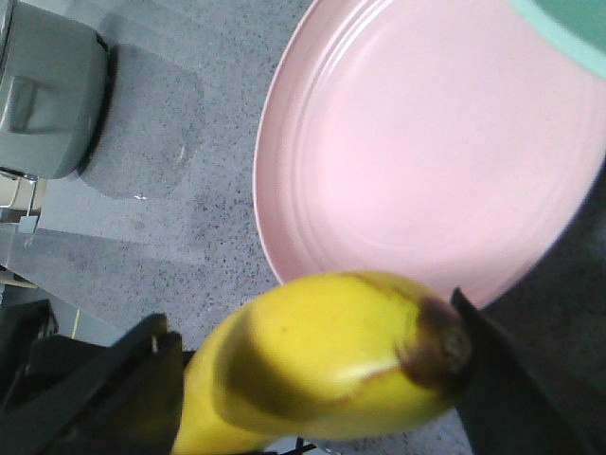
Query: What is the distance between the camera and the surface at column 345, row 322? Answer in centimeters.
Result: 8.8cm
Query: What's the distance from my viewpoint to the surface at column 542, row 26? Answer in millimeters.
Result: 92mm
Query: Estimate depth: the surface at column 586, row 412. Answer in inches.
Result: 2.7in
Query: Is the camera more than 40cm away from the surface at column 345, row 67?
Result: no
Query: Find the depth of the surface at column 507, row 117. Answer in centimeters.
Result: 19.0cm
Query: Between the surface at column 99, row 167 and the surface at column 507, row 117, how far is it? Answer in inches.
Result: 23.4in
